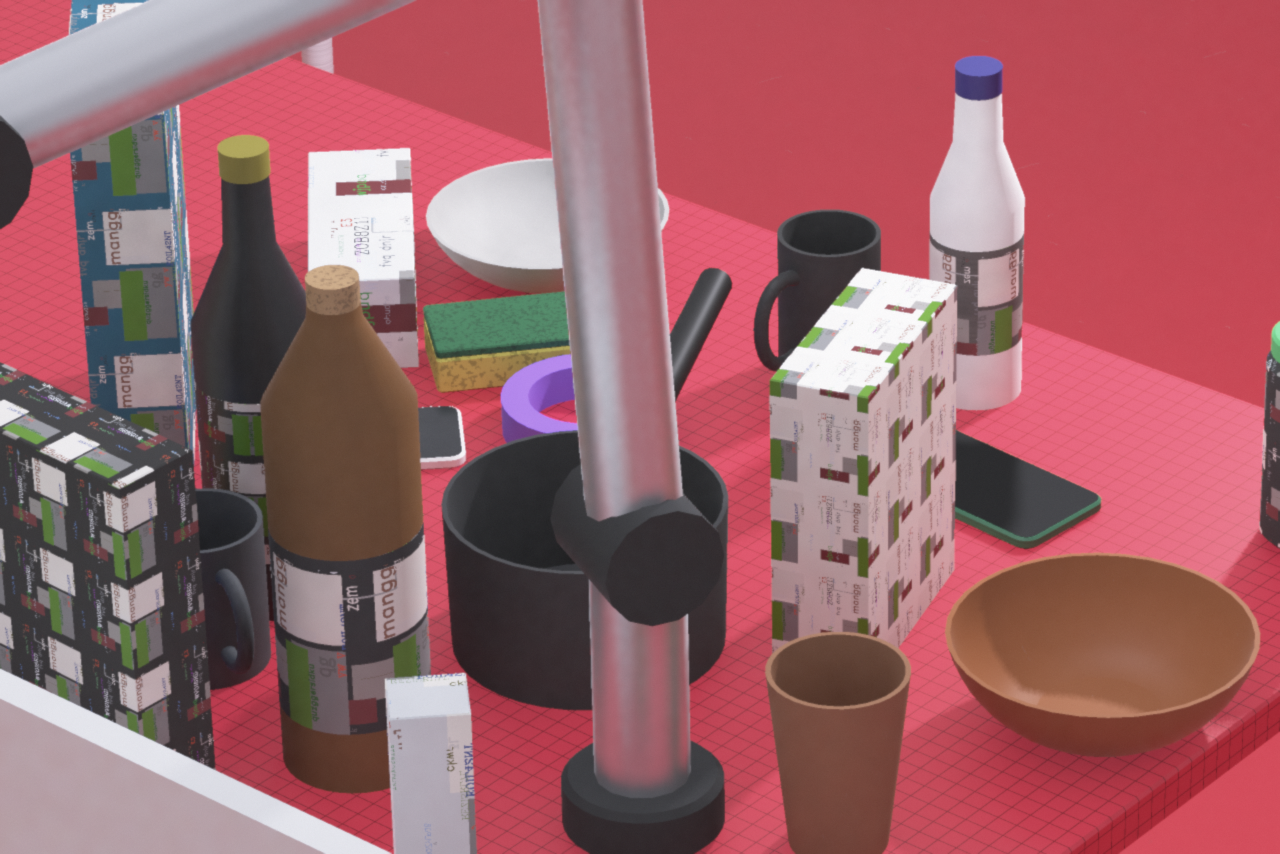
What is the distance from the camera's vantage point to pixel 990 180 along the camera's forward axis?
3.29 meters

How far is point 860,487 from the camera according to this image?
3.00 m

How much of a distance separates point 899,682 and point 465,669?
1.047ft

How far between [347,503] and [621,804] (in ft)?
0.74

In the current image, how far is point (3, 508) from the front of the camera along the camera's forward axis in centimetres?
286.1

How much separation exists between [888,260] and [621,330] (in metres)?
2.43

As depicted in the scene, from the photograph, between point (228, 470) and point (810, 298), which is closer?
point (228, 470)

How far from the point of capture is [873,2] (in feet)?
18.73

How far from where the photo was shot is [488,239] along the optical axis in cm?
356.3

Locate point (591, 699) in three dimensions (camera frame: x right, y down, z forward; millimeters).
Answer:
(-28, 160, 3049)

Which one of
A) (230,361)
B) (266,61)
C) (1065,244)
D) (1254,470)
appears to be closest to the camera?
(266,61)

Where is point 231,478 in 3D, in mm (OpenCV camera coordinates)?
(-244, 31, 3103)

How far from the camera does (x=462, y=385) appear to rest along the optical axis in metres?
3.39

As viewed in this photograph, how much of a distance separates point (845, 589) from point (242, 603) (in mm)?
351

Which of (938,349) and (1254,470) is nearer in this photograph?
(938,349)

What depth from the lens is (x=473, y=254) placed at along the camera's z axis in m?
3.54

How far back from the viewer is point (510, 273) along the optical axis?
136.22 inches
